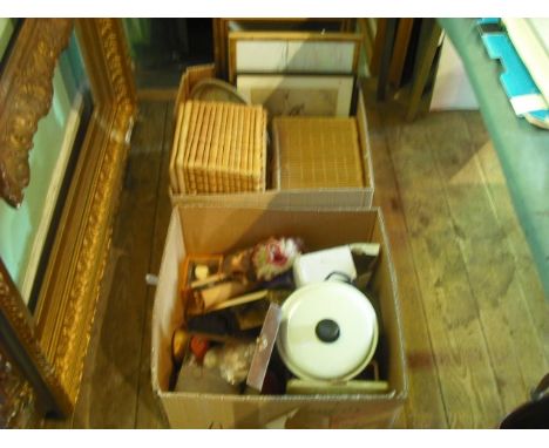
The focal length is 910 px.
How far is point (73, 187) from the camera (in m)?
2.242
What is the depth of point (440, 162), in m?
2.667
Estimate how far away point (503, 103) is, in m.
1.902
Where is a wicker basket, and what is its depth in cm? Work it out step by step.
Position in the image: (218, 148)
Edges: (170, 172), (265, 124)
Size in pixels = √((265 - 170)² + (172 - 124)²) = 106 px
Physical size ≈ 25.6 cm
Distance = focal length × physical size / size in pixels = 910 × 25.6 / 106 = 219.8 cm
